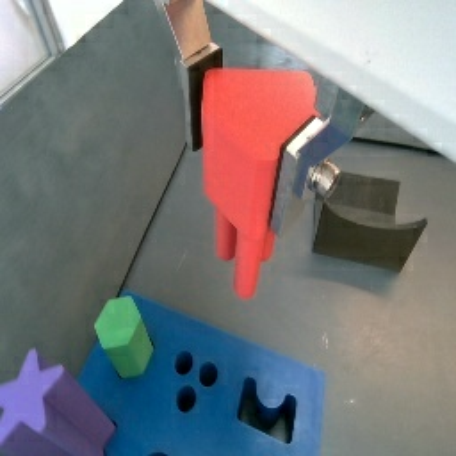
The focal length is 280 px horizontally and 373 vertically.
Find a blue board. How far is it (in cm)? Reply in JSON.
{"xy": [205, 390], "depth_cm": 26.4}
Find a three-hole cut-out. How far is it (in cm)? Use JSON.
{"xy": [278, 423], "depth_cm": 28.8}
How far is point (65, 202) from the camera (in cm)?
35.1
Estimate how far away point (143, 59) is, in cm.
50.8
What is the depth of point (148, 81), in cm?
50.7
